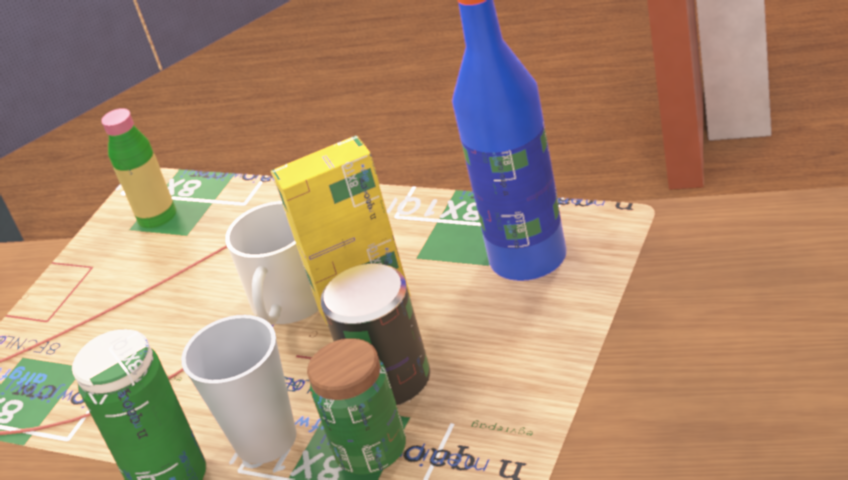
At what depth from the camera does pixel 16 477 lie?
46.08 inches

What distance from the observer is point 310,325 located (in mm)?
1250

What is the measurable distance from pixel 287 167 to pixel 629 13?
2431mm

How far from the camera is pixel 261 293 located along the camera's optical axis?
3.935ft

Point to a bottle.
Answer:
(138, 171)

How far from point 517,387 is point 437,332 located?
11.1 cm

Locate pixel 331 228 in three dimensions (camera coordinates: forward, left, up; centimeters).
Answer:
(117.4, 8.3, 1.0)

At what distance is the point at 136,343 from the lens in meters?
1.041

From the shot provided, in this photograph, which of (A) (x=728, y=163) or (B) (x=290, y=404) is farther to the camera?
(A) (x=728, y=163)

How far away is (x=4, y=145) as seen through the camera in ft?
11.541

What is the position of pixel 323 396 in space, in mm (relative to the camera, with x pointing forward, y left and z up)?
(1032, 79, -124)

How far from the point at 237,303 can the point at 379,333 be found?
0.861 ft

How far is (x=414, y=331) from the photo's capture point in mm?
1114

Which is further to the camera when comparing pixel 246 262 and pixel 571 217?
pixel 571 217

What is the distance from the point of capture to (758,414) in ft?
3.442

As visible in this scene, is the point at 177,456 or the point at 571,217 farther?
the point at 571,217

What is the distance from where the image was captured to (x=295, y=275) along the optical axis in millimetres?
1229

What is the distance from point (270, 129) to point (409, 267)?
2.124 metres
